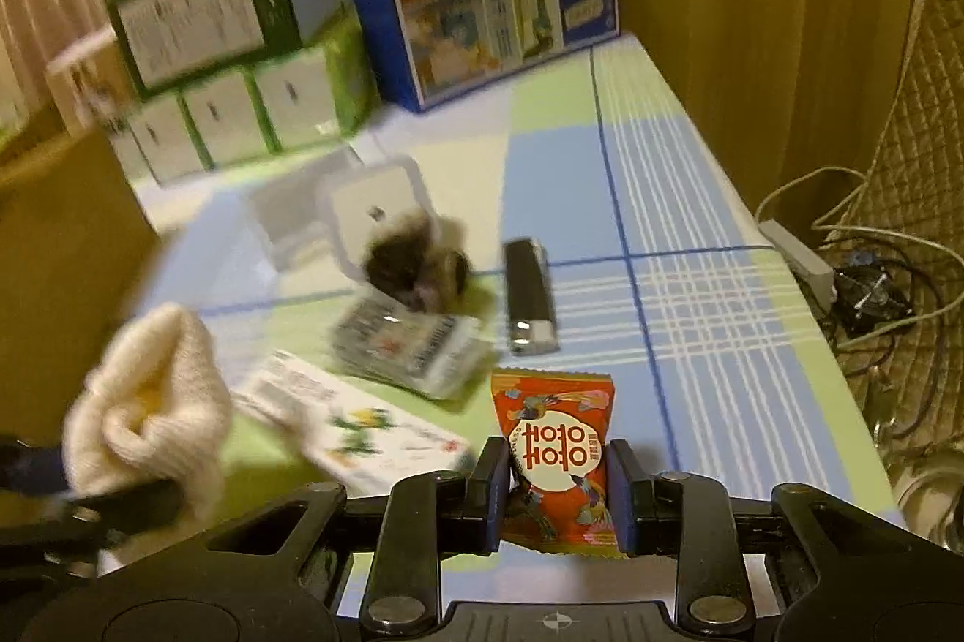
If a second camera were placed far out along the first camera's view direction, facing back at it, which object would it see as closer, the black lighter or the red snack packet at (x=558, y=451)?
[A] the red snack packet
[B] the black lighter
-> [B] the black lighter
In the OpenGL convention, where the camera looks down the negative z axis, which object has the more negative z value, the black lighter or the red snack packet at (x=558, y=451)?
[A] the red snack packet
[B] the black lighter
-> [B] the black lighter
